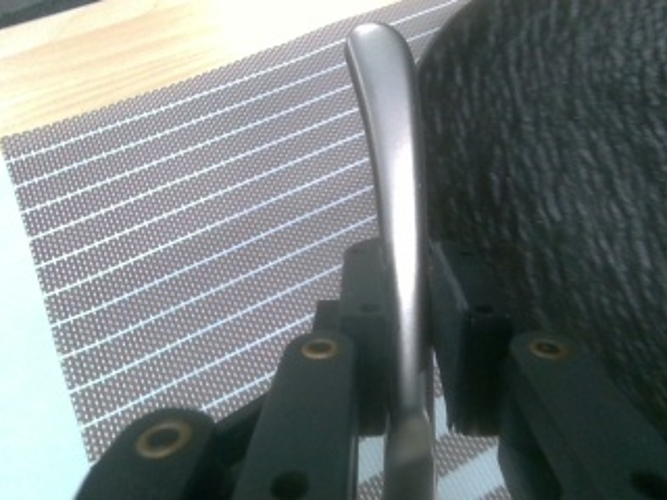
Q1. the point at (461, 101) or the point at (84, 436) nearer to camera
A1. The point at (84, 436)

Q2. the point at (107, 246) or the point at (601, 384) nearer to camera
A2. The point at (601, 384)

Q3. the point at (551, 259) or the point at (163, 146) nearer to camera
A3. The point at (551, 259)

